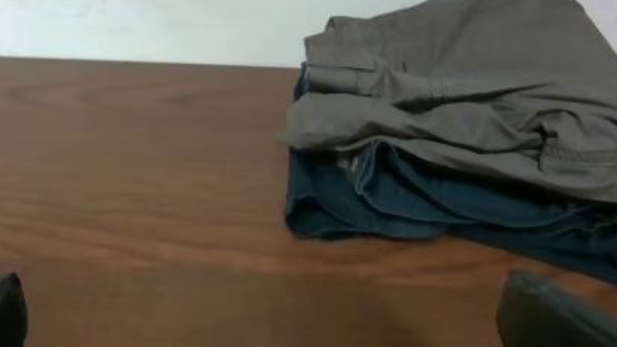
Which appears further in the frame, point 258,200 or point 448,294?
point 258,200

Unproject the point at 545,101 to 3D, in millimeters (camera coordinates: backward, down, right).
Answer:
(-320, -47, 150)

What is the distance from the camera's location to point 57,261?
1.046 ft

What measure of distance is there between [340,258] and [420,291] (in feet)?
0.183

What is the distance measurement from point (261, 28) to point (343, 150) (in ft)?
0.996

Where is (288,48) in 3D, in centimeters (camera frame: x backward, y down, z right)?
(-59.4, -15.7, -2.6)

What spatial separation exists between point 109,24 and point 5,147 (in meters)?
0.224

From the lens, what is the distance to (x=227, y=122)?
0.488m

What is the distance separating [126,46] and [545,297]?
23.69 inches

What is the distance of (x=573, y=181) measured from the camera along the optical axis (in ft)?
0.995

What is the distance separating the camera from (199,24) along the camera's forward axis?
0.574m

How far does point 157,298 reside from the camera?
0.303 m

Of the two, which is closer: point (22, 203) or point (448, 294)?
point (448, 294)

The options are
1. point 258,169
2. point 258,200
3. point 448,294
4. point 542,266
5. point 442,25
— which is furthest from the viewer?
point 442,25

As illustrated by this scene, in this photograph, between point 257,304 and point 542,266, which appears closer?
point 257,304

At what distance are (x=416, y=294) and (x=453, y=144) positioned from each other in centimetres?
9.9

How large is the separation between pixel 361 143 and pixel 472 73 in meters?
0.168

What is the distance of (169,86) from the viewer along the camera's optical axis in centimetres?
54.8

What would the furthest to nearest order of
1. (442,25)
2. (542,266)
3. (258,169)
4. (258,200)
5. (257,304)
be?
1. (442,25)
2. (258,169)
3. (258,200)
4. (542,266)
5. (257,304)

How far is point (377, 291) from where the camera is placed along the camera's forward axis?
0.325 m

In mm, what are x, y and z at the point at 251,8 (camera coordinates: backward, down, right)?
(-563, -199, -69)

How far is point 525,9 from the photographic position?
0.451 metres

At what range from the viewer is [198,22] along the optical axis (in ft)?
1.881
